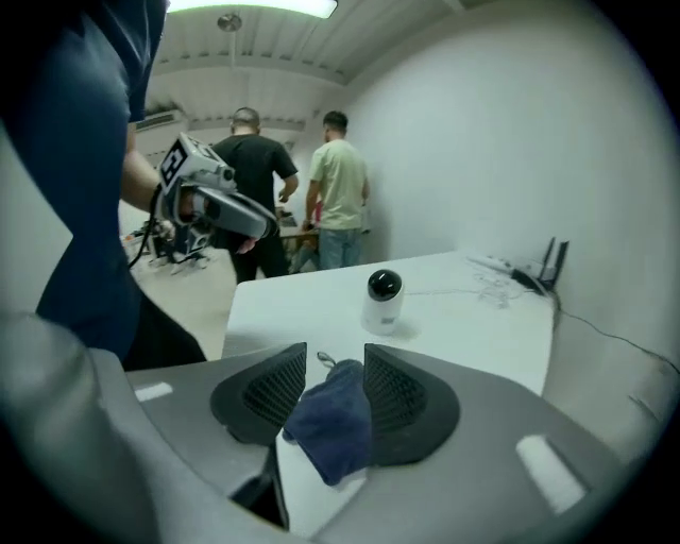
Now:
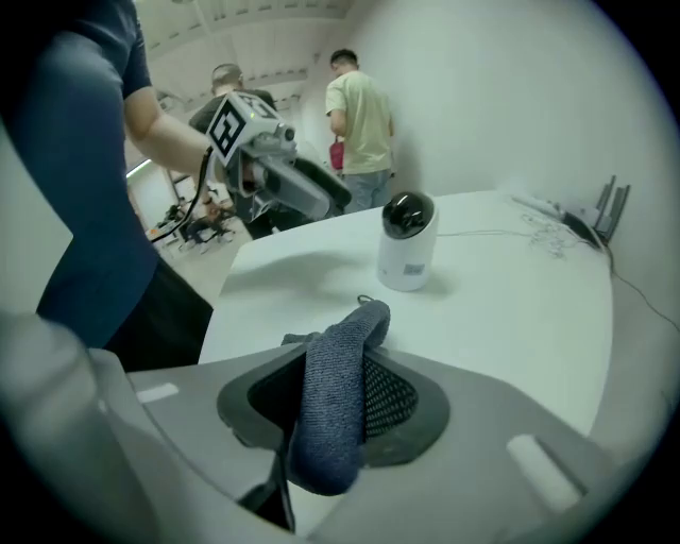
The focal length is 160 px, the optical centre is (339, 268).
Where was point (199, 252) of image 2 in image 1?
[169, 272]
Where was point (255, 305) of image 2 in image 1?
[265, 341]
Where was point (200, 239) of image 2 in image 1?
[173, 259]
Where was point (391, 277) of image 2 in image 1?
[372, 325]
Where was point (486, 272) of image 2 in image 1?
[438, 322]
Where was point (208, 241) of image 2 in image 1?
[181, 263]
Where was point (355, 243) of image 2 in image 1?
[342, 297]
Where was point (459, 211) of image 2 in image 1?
[422, 273]
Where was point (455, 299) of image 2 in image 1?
[415, 340]
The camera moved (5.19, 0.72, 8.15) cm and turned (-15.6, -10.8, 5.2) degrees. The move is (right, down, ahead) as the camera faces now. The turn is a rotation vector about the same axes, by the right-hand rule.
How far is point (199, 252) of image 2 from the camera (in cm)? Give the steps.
Match in image 1: (169, 272)
Lens distortion: too large to triangulate
Estimated depth ≈ 249.9 cm
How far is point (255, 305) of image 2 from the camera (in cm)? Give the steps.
Match in image 1: (265, 341)
Lens distortion: too large to triangulate
Estimated depth ≈ 21.0 cm
